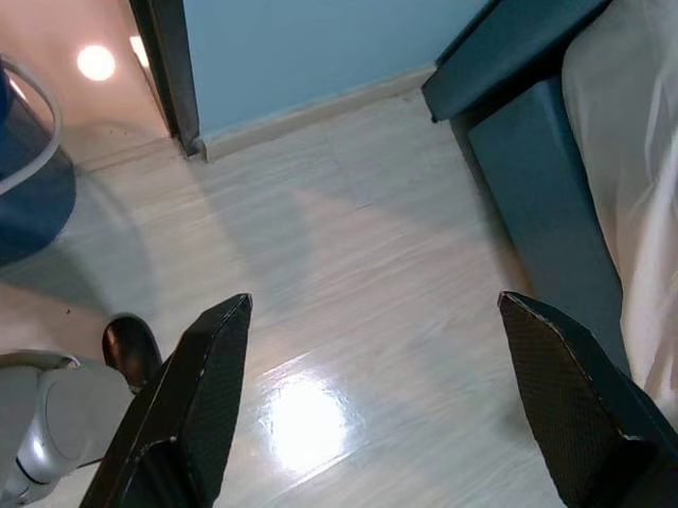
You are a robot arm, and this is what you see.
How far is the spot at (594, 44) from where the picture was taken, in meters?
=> 0.499 meters
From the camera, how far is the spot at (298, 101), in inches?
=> 27.0 inches
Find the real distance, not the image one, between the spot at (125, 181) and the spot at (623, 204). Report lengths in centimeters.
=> 66.8 centimeters
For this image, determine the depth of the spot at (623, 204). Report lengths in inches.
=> 20.1 inches
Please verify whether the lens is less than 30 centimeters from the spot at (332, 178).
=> no
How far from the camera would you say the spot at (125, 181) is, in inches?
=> 24.8 inches
